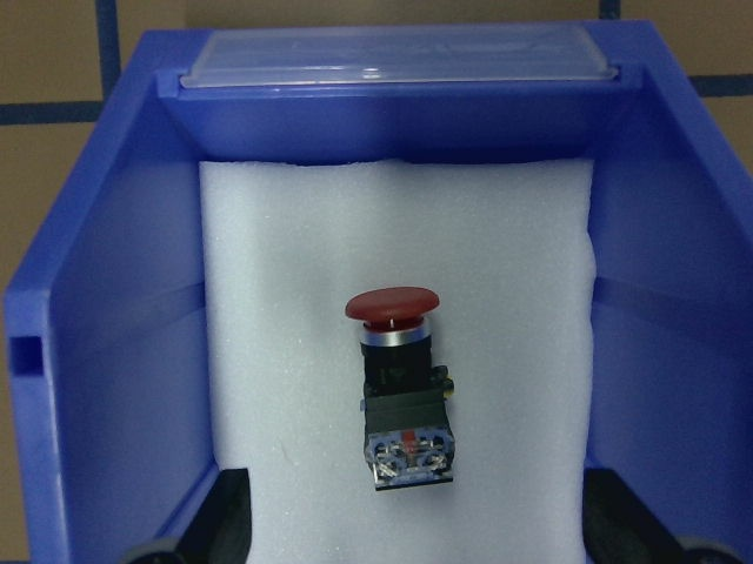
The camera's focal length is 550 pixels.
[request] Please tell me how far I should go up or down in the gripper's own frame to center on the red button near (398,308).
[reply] up: 0.042 meters
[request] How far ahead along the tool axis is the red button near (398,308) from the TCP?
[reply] about 0.054 meters
